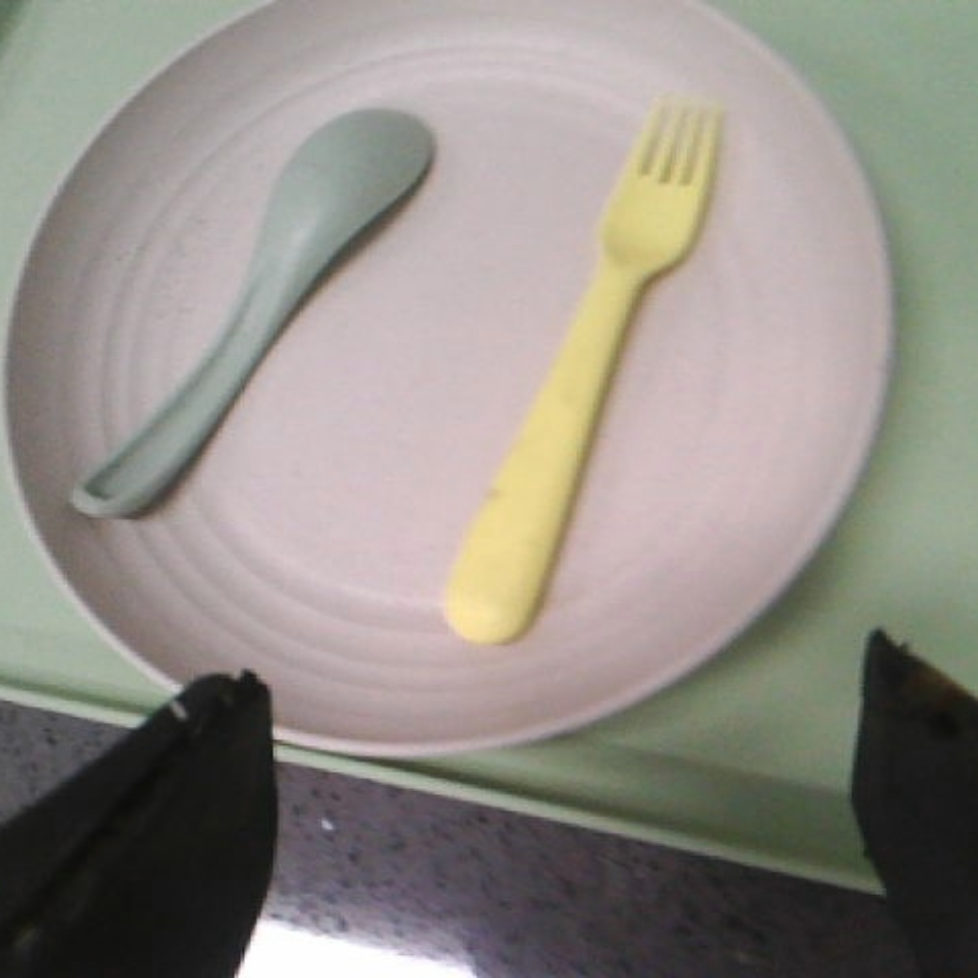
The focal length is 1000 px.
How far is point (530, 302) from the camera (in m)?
0.283
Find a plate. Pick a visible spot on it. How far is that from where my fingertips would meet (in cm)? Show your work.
Where the fingertips would meet: at (563, 740), depth ≈ 11.7 cm
Plate: at (292, 565), depth ≈ 26.4 cm
Forward = object depth - fingertip depth = 26.4 - 11.7 = 14.7 cm
Right of the fingertips ≈ -6.7 cm
Down from the fingertips ≈ -0.6 cm
Distance = √(forward² + right² + down²) = √(14.7² + (-6.7)² + (-0.6)²) = 16.2 cm
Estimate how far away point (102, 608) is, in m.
0.238
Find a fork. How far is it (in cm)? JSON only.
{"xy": [650, 225], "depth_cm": 28.4}
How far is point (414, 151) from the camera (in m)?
0.300
